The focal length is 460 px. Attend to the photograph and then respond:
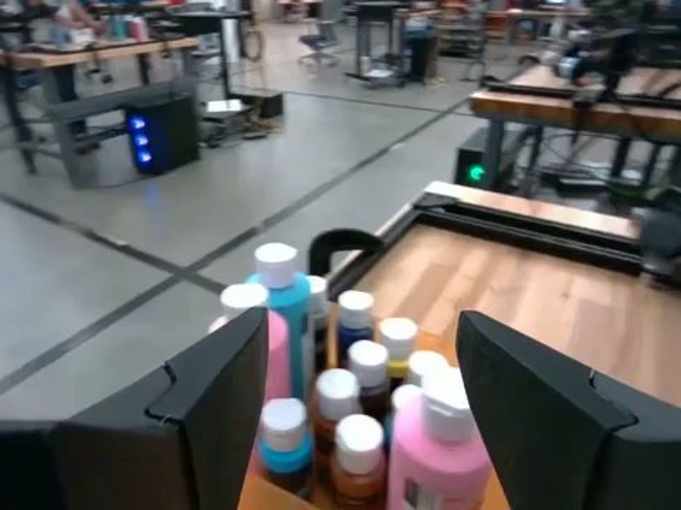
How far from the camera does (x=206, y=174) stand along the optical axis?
10.321ft

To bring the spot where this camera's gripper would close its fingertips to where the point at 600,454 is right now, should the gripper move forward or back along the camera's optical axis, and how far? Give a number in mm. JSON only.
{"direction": "back", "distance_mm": 49}

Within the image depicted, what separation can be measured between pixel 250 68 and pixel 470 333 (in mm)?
5527

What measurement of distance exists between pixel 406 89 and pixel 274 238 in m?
3.510

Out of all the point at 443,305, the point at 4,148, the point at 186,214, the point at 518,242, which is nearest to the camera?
the point at 443,305

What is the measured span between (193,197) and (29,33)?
1.480 metres

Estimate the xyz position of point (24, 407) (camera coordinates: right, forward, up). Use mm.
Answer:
(-1018, 1431, -492)

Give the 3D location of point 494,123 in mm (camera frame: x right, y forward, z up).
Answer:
(517, 1564, 441)

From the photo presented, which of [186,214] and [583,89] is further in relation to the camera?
[186,214]

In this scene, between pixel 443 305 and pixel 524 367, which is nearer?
pixel 524 367

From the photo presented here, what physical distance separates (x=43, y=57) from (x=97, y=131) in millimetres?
646

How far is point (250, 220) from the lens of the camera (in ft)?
8.413

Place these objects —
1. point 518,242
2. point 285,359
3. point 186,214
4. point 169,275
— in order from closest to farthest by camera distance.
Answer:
point 285,359 → point 518,242 → point 169,275 → point 186,214

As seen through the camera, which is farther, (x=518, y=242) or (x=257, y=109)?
(x=257, y=109)

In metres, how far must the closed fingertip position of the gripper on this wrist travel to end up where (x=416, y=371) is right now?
0.212

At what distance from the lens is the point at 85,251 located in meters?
2.284

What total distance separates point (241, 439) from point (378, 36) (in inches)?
232.28

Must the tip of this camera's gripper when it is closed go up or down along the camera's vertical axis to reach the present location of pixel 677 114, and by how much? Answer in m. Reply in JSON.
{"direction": "up", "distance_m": 0.410}

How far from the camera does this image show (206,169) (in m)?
3.251

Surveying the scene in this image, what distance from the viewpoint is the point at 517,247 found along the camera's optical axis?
0.662 m

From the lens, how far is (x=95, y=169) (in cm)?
324.6

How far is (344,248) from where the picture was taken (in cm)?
60.8

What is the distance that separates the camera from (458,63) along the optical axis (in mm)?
5869

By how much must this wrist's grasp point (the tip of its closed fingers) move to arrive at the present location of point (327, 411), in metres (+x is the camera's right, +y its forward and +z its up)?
(-0.015, 0.183, -0.080)

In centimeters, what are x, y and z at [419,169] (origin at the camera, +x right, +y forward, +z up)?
(53.8, 318.2, 58.8)

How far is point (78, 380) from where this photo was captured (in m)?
1.533

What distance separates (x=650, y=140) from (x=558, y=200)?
3.030ft
